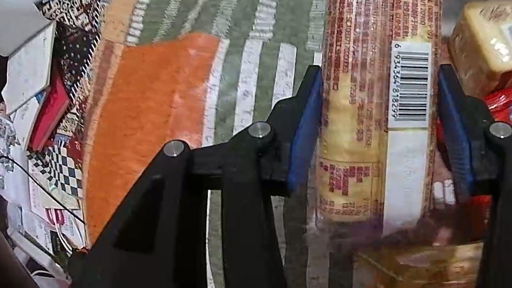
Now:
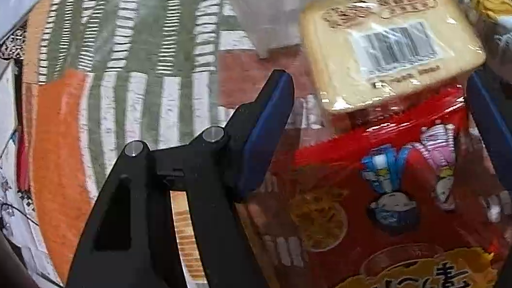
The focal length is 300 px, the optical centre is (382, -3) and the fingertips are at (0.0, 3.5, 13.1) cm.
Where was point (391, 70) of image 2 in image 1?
out of view
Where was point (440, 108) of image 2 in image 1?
out of view
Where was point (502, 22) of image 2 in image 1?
out of view
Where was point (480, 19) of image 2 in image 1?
out of view
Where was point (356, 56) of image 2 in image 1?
[506, 38]
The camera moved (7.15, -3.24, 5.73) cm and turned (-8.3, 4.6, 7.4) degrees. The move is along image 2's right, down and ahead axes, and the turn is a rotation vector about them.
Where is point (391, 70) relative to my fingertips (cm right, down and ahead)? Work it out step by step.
Match in image 1: out of view, so can't triangulate
Estimated depth ~ 11.5 cm
Right of the camera = (x - centre x) * depth / focal length = (391 - 382) * 11.5 / 300 = 0.3 cm
Down from the camera = (y - centre y) * depth / focal length = (70 - (-3)) * 11.5 / 300 = 2.8 cm
From the fingertips = (right, down, depth) - fingertips = (0.3, 2.8, 11.5) - (0.0, 3.5, 13.1) = (0.3, -0.7, -1.6) cm
Between the fingers? maybe
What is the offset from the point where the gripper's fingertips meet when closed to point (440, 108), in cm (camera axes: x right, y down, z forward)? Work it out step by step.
Match in image 1: out of view, so can't triangulate
Estimated depth ~ 11.4 cm
Right of the camera ~ 2.4 cm
Down from the camera ~ 4.5 cm
From the fingertips = (right, down, depth) - fingertips = (2.4, 4.5, 11.4) - (0.0, 3.5, 13.1) = (2.4, 1.0, -1.7) cm
Between the fingers? maybe
